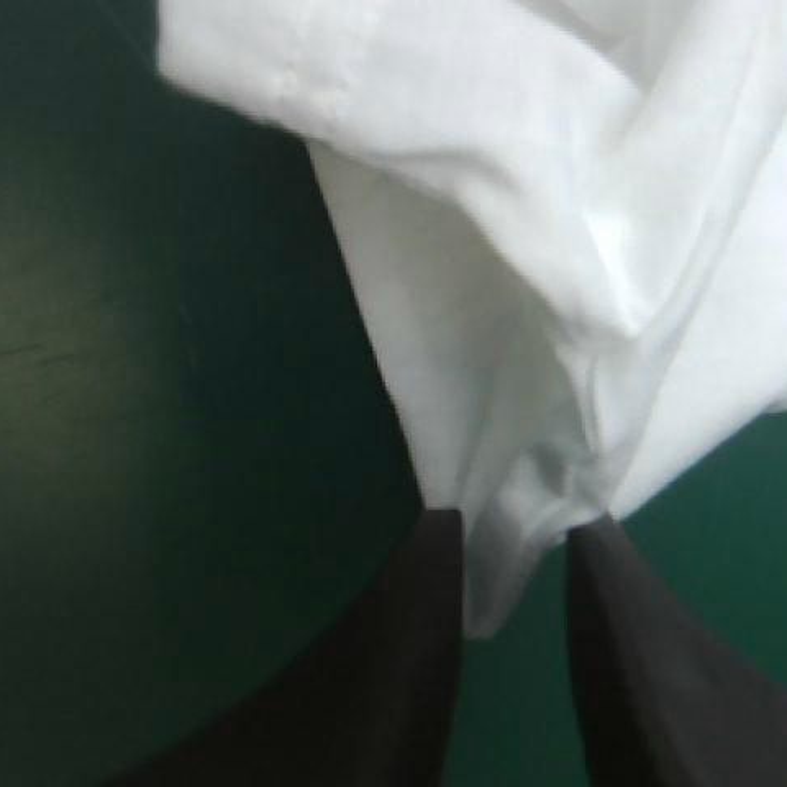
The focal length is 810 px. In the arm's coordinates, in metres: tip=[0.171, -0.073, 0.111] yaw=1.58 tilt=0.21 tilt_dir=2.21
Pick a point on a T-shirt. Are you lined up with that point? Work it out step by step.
T-shirt: pixel (651, 230)
Spot straight below the gripper: (523, 566)
Gap right in the image ≈ 0.012 m
Gap up in the image ≈ 0.051 m
Image right, in the arm's axes = (cos(yaw), sin(yaw)) = (cos(1.58), sin(1.58)) = (-0.009, 1.000)
Image up, in the arm's axes = (-sin(yaw), cos(yaw)) = (-1.000, -0.009)
Move = gap right * image right + gap up * image up = 0.012 * (-0.009, 1.000) + 0.051 * (-1.000, -0.009) = (-0.051, 0.012) m
Target = tip + move = (0.171, -0.073) + (-0.051, 0.012) = (0.120, -0.061) m
Length of the move = sqrt((-0.051)^2 + 0.012^2) = 0.052 m
Lined up (within 0.02 m)? 0.052 >= 0.02, so no
